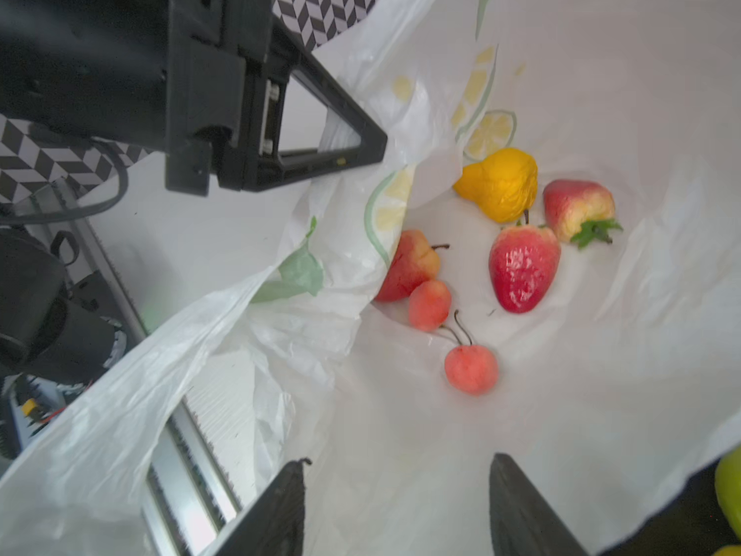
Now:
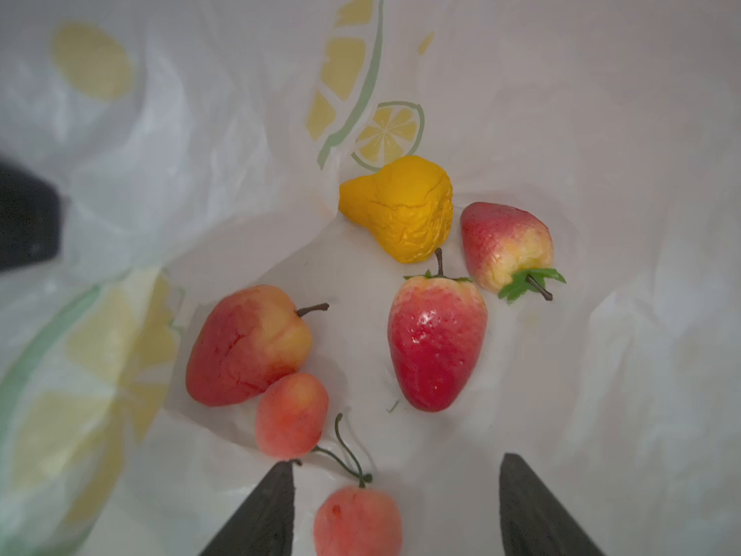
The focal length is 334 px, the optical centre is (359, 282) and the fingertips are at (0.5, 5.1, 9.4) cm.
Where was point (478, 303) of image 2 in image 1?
[554, 241]
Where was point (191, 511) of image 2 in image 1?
[370, 353]
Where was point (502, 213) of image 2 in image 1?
[575, 185]
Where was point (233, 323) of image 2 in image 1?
[400, 246]
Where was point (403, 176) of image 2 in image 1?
[499, 160]
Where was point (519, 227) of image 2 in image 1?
[588, 192]
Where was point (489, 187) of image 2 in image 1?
[566, 167]
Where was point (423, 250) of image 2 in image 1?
[514, 211]
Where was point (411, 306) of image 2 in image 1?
[506, 242]
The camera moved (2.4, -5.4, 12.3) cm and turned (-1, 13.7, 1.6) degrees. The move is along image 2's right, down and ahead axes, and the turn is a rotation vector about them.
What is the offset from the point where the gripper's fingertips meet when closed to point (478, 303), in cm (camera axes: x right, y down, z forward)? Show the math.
In image 1: (554, 241)
Lens distortion: small, but non-square pixels can throw off triangulation
Estimated depth ≈ 20.6 cm
Right of the camera = (x − centre x) × depth / focal length = (478 − 359) × 20.6 / 334 = 7.3 cm
Down from the camera = (y − centre y) × depth / focal length = (303 − 282) × 20.6 / 334 = 1.3 cm
Offset = (right, down, depth) − fingertips = (7.3, 1.3, 20.6) − (0.5, 5.1, 9.4) = (6.8, -3.8, 11.2) cm
Would the fingertips close on that exact spot? no
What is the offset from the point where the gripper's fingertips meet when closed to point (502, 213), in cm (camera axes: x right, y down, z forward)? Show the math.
In image 1: (575, 185)
Lens distortion: small, but non-square pixels can throw off triangulation
Estimated depth ≈ 24.6 cm
Right of the camera ≈ 10.5 cm
Down from the camera ≈ -4.7 cm
Offset = (right, down, depth) − fingertips = (10.5, -4.7, 24.6) − (0.5, 5.1, 9.4) = (10.0, -9.8, 15.2) cm
Would the fingertips close on that exact spot? no
